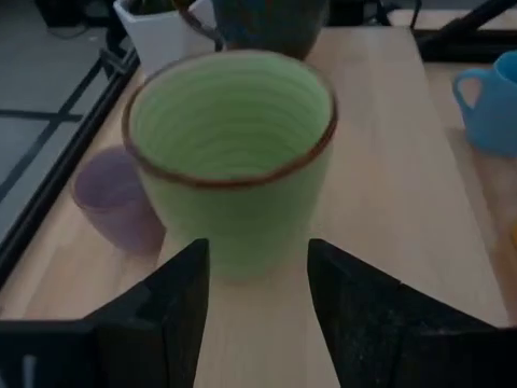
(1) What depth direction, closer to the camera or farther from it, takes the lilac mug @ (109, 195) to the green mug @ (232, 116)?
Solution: closer
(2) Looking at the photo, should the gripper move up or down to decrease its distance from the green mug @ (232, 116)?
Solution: up
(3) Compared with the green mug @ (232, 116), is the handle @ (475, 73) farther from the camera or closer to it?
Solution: farther
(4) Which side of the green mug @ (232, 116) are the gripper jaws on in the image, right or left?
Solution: right
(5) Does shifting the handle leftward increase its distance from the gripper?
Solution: no
